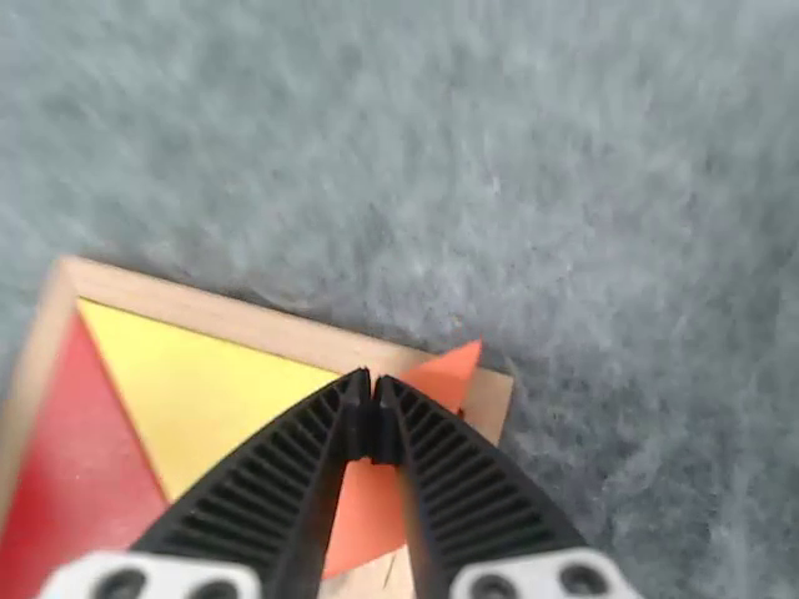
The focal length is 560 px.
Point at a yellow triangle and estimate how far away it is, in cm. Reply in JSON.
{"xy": [195, 392], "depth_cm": 13.9}
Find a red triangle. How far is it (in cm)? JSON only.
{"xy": [88, 496], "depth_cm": 13.8}
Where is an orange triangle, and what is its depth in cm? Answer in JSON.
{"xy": [347, 552], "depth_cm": 12.6}
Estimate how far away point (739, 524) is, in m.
0.132
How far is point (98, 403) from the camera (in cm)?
14.1
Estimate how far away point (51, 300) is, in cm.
15.1
